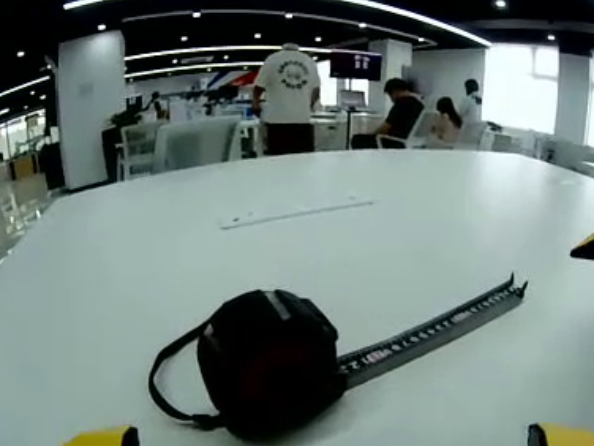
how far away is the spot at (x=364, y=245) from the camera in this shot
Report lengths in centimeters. 44 centimeters
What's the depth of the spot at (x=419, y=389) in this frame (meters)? 0.21 meters
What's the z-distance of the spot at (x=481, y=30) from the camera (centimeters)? 480 centimeters
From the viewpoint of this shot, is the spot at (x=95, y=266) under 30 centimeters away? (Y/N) N
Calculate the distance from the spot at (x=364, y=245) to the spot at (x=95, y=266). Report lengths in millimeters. 380 millimeters
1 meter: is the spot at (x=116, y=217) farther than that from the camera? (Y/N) N
